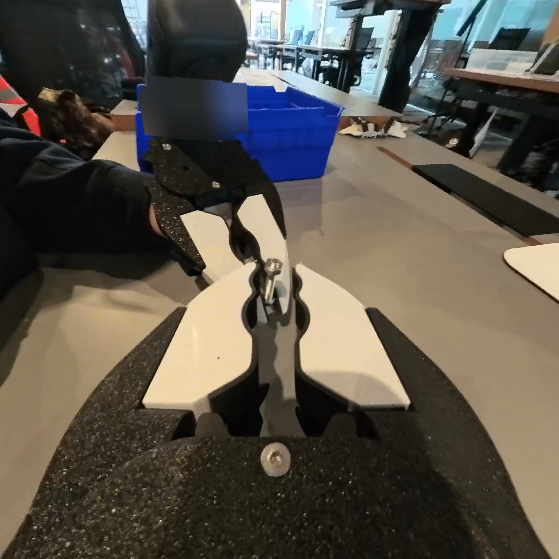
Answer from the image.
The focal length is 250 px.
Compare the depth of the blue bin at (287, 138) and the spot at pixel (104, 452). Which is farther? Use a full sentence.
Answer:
Looking at the blue bin at (287, 138) and the spot at pixel (104, 452), the one further back is the blue bin at (287, 138).
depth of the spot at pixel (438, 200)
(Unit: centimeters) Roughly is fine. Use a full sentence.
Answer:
The spot at pixel (438, 200) has a depth from the camera of 41 centimeters.
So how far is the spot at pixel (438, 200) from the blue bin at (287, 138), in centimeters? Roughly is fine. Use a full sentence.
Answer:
Taking depth into account, the spot at pixel (438, 200) and the blue bin at (287, 138) are 26 centimeters apart.
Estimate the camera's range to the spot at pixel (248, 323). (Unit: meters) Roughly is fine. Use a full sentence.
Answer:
Looking through the camera, the spot at pixel (248, 323) is about 0.10 meters away.
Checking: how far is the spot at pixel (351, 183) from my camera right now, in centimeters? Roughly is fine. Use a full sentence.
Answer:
The camera sees the spot at pixel (351, 183) at a depth of 44 centimeters.
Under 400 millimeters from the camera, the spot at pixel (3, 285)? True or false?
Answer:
true
